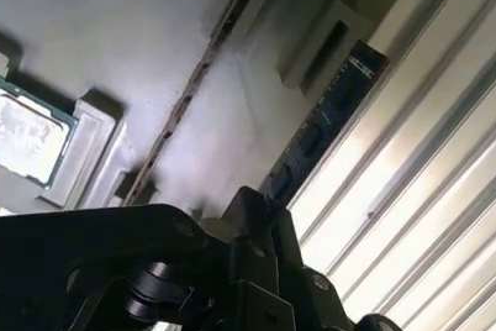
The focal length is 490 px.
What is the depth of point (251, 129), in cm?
20.9
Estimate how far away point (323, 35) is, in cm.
18.6
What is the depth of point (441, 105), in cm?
21.2
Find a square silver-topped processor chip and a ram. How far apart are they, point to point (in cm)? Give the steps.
Square silver-topped processor chip: at (24, 131), depth ≈ 20.3 cm
Ram: at (334, 108), depth ≈ 13.8 cm
Offset across the image ≈ 11.7 cm
Depth offset = 20.3 − 13.8 = 6.5 cm
Straight-line distance = √(offset across the image² + depth offset²) = √(11.7² + 6.5²) = 13.4 cm
